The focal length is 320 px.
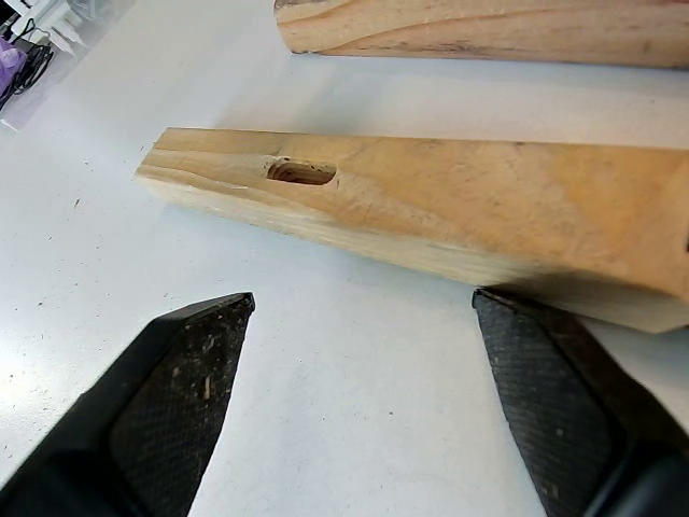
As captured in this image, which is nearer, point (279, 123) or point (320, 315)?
point (320, 315)

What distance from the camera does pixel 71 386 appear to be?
0.15 metres

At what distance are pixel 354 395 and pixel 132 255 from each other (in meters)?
0.15

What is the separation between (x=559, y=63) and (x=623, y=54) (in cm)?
2.0

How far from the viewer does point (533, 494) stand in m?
0.07

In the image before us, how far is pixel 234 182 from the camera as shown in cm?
13.1

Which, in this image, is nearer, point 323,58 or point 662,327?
point 662,327

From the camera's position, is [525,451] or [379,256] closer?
[525,451]

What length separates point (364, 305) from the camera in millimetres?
112

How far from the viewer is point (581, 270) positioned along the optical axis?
0.07 m

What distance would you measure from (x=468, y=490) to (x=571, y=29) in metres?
0.14

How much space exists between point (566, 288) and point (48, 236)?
1.012 feet

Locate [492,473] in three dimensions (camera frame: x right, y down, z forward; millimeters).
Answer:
(34, 48, 80)

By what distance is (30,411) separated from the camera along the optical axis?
0.513ft

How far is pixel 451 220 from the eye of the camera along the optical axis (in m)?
0.08

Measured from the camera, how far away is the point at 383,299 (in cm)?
11.0

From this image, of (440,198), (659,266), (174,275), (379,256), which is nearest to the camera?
(659,266)

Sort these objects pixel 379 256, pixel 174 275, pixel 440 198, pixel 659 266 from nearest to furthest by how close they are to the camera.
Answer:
pixel 659 266
pixel 440 198
pixel 379 256
pixel 174 275

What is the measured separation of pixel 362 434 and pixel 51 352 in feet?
0.58

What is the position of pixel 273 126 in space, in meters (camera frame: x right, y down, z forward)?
(-0.043, -0.082, 0.175)

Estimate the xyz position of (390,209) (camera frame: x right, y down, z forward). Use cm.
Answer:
(1.0, -1.9, 9.1)

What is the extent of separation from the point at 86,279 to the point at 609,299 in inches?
9.36

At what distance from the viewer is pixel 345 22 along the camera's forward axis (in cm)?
15.6
